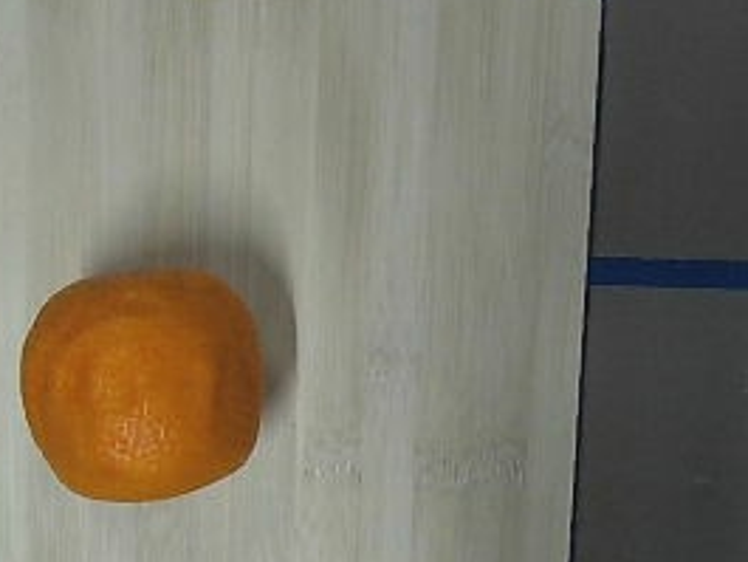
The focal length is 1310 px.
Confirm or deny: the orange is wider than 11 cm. No
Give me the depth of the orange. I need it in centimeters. That's 38 cm.
